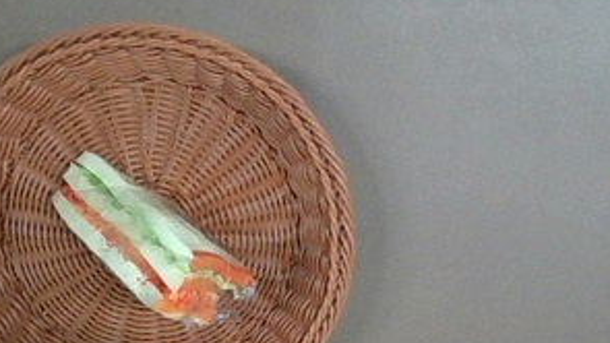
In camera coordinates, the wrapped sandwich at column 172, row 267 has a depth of 50.8cm.
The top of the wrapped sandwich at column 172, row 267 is 10.6cm above the table.
